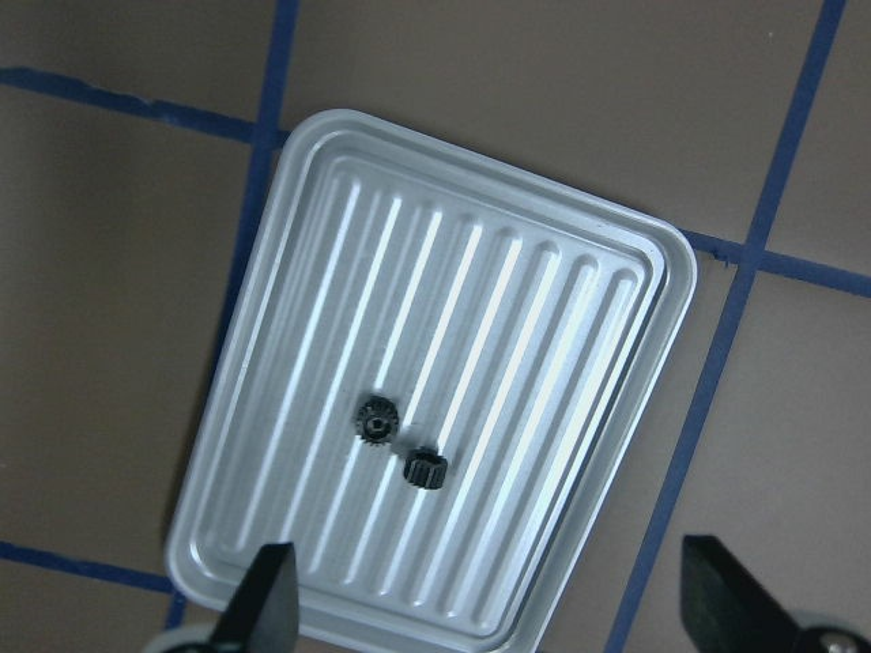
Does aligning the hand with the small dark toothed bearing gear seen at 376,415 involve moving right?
no
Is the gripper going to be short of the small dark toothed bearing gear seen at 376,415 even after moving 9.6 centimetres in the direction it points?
yes
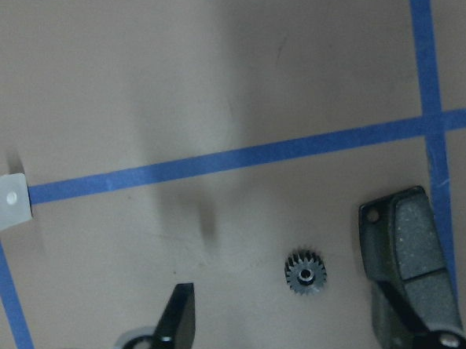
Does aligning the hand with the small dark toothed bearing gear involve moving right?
yes
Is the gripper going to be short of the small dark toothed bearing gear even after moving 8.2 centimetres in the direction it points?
no
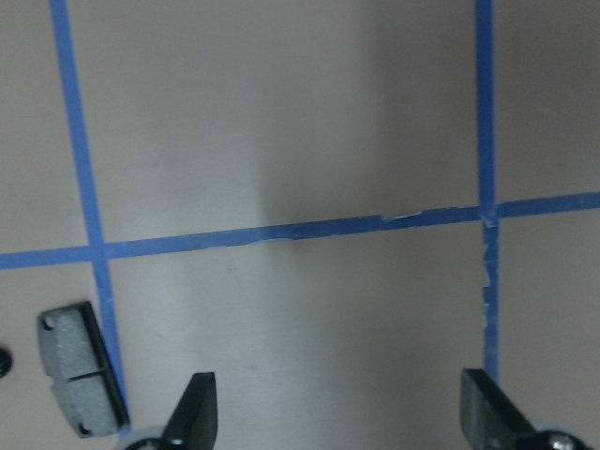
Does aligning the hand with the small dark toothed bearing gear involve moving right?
no
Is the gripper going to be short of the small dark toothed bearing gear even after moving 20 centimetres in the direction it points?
no
